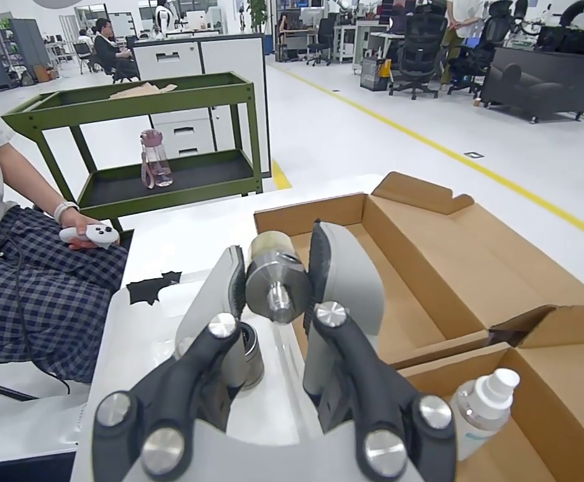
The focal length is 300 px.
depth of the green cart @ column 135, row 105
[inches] 33.9in from the camera.
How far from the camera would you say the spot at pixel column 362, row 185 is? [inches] Roughly 27.9in from the viewpoint.
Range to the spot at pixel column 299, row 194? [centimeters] About 69.9cm.
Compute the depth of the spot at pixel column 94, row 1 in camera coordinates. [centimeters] The camera is 531.0cm from the spot at pixel column 94, row 1.
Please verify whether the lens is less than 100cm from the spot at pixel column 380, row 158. no
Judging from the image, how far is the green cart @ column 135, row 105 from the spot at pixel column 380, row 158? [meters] Just about 1.992m.
